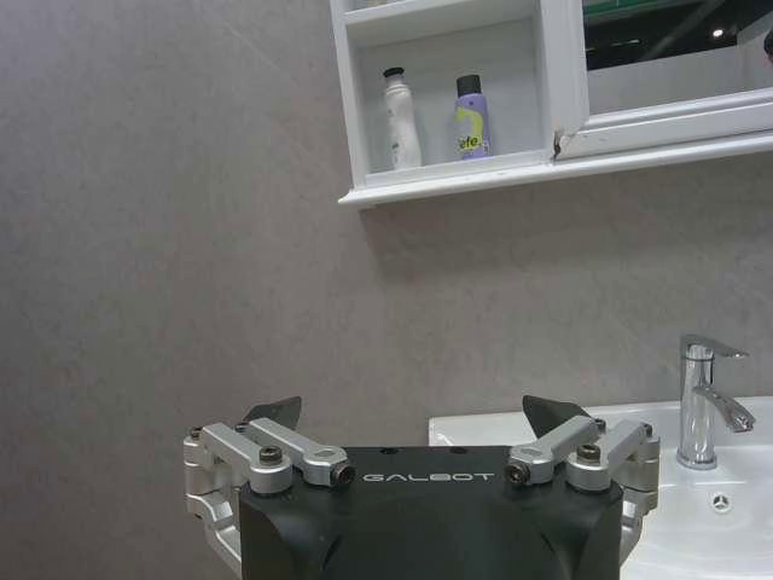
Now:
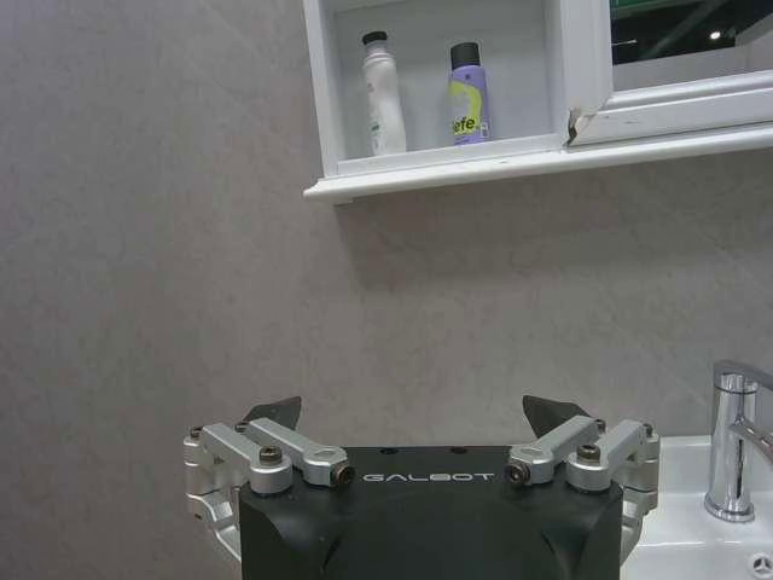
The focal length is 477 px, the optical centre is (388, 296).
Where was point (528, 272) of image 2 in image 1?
[525, 264]
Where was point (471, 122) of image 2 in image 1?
[475, 140]
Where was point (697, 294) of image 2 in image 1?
[669, 280]
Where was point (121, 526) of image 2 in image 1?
[175, 492]
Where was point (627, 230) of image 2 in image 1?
[608, 227]
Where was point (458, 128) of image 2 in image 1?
[464, 145]
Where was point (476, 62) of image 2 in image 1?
[478, 91]
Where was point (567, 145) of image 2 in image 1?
[553, 159]
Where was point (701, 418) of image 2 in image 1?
[672, 385]
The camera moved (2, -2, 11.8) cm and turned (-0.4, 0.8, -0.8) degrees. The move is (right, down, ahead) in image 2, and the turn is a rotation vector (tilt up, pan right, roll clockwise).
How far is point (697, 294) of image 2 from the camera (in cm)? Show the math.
In image 1: (669, 280)
Lens distortion: small
With the camera's turn undone = (669, 280) rotated by (0.4, -0.8, 0.8) degrees = (660, 281)
Parallax in x = 660 - 697 = -37 px
Pixels from centre = 660 - 388 = 272 px
Depth = (focal length * move right - pixels from centre * move ahead) / parallax = (477 * 2 - 272 * 11.8) / (-37) = (954 - 3209.6) / (-37) = -2255.6 / (-37) = 61.0 cm
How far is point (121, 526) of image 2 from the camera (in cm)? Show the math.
In image 1: (175, 492)
Lens distortion: small
With the camera's turn undone = (175, 492) rotated by (0.4, -0.8, 0.8) degrees = (165, 486)
Parallax in x = 165 - 121 = 44 px
Pixels from centre = 165 - 388 = -223 px
Depth = (focal length * move right - pixels from centre * move ahead) / parallax = (477 * 2 - (-223) * 11.8) / 44 = (954 - (-2631.4)) / 44 = 3585.4 / 44 = 81.5 cm
